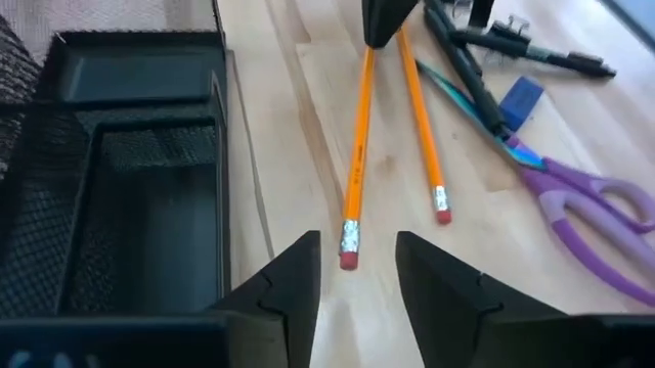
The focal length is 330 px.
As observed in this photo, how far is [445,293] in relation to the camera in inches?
2.83

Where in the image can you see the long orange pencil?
(357, 169)

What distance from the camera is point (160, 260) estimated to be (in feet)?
0.51

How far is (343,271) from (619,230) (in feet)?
0.53

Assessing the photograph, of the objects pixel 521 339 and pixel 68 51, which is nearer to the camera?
pixel 521 339

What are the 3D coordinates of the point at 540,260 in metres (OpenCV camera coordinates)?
(0.117, 0.041, 0.182)

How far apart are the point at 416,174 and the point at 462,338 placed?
141mm

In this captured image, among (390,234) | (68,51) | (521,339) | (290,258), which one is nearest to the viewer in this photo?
(521,339)

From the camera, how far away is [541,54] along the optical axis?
0.826 feet

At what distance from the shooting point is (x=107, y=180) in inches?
6.24

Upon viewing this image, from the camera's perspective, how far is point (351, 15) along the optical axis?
0.873 ft

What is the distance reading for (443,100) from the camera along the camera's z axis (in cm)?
23.3

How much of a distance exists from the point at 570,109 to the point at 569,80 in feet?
0.11

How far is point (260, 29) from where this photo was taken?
24.5 cm

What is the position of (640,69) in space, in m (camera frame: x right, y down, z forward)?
(0.265, -0.101, 0.281)

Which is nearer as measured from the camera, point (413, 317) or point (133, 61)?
point (413, 317)

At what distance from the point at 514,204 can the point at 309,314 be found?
16.7 centimetres

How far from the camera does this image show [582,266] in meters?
0.18
